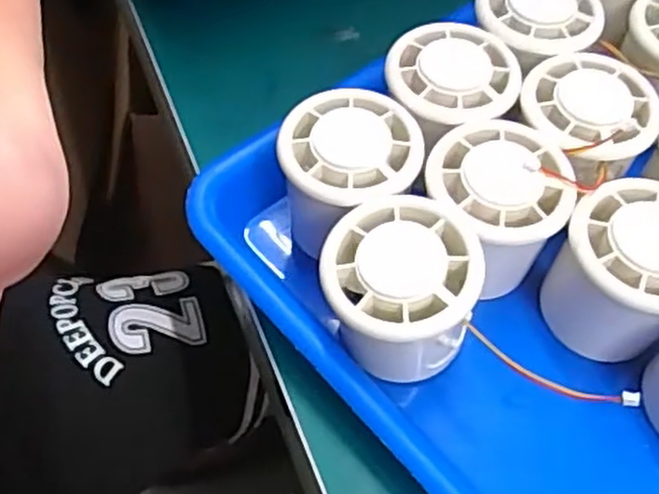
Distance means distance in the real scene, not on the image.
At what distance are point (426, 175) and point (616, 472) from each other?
0.136 meters

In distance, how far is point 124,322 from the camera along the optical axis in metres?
0.507

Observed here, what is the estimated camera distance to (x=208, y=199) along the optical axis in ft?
1.016

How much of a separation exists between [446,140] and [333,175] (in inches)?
1.92

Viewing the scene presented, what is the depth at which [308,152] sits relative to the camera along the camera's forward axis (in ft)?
0.961

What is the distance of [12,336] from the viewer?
1.613 feet

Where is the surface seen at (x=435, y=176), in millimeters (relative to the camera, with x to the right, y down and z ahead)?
(41, -27, 289)

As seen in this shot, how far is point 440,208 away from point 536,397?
90 mm

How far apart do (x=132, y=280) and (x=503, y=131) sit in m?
0.335

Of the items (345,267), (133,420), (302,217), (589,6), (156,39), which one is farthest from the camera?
(133,420)

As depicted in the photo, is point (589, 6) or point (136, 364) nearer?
point (589, 6)

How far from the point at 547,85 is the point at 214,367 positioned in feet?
0.982

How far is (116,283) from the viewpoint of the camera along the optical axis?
21.28 inches

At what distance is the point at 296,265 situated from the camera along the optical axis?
29.8cm

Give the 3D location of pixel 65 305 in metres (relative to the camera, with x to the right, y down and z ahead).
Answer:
(-0.182, 0.040, 0.508)

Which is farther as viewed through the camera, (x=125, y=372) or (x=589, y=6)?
(x=125, y=372)

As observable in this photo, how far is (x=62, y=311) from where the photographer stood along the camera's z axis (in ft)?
1.650

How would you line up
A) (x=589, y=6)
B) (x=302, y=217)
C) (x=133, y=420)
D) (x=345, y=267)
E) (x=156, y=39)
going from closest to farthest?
(x=345, y=267)
(x=302, y=217)
(x=589, y=6)
(x=156, y=39)
(x=133, y=420)

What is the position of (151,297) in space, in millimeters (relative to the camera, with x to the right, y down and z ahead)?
(-128, 37, 531)

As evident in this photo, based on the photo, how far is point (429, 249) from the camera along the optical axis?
0.264 meters

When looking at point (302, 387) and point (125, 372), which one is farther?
point (125, 372)

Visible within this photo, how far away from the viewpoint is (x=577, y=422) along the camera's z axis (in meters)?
0.294

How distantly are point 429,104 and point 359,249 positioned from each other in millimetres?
79
